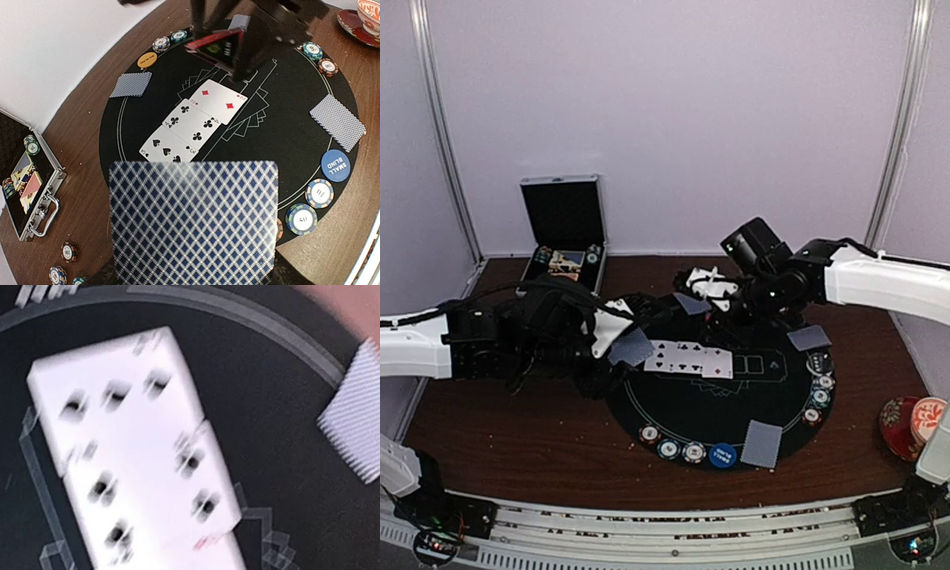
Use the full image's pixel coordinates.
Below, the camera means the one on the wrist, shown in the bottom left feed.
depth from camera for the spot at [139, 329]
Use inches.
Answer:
10.1 in
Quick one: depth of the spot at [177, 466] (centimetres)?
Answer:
24.3 cm
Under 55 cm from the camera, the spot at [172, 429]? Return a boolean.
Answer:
True
